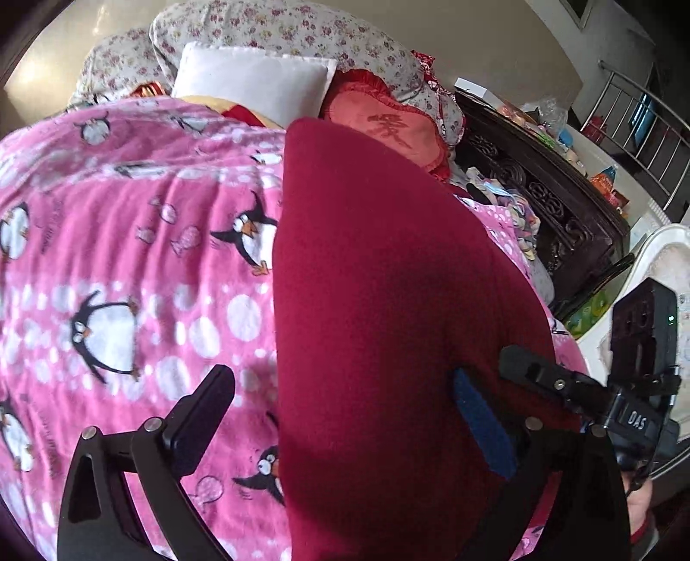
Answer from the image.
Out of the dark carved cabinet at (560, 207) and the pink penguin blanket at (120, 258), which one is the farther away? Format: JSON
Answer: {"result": "dark carved cabinet"}
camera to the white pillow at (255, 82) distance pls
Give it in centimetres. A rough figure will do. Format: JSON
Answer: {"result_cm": 42}
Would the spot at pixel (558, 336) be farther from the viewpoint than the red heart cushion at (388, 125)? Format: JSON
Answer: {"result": false}
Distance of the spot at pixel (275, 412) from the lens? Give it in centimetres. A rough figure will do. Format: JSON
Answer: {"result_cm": 12}
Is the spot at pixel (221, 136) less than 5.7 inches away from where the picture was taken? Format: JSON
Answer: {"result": false}
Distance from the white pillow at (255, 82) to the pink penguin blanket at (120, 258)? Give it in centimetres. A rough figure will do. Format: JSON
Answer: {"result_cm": 55}
